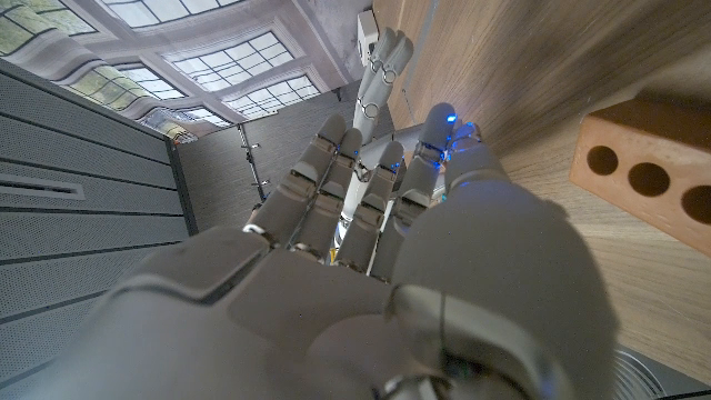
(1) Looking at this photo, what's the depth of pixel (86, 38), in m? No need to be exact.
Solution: Approx. 0.55 metres
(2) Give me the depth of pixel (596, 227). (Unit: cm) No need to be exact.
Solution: Approx. 24 centimetres
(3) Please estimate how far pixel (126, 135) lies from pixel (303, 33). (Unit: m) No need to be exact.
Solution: Approx. 1.67 metres
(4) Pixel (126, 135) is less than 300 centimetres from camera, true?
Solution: Yep
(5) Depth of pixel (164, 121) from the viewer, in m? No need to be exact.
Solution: Approx. 0.91 metres
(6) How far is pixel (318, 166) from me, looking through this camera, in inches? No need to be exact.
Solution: Approx. 5 inches
